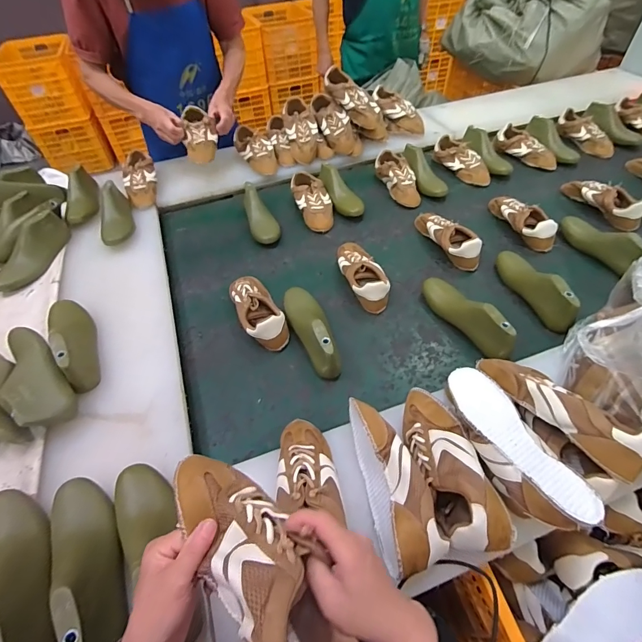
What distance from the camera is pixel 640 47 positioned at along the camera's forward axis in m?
1.528

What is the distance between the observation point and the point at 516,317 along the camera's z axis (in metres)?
0.813

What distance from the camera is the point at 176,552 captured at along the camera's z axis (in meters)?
0.327

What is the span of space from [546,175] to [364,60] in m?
1.013

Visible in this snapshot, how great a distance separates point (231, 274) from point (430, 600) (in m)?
0.872

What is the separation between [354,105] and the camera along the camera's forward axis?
1177mm

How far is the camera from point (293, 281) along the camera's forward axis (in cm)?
91.1

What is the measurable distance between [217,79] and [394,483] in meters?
1.324

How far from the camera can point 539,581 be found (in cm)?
66.3

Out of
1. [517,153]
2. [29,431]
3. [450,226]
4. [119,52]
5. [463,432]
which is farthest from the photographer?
[517,153]

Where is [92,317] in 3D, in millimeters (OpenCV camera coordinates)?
(-475, -8, 773)

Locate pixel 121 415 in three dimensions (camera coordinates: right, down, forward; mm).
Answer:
(-342, 163, 638)

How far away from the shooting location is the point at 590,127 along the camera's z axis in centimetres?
123.9

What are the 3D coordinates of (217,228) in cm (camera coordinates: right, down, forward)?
(-29.8, -26.7, 106.5)

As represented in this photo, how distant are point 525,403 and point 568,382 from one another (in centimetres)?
12.5

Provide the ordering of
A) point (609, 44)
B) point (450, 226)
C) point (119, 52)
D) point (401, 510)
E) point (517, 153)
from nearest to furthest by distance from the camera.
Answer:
point (401, 510)
point (450, 226)
point (119, 52)
point (517, 153)
point (609, 44)

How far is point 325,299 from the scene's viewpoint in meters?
0.866

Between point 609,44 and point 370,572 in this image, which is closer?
point 370,572

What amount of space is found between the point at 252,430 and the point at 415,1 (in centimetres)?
186.4

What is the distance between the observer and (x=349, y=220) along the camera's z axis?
3.486 ft

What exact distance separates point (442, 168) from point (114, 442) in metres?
1.180

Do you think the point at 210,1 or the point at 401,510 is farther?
the point at 210,1

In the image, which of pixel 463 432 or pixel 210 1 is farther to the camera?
pixel 210 1
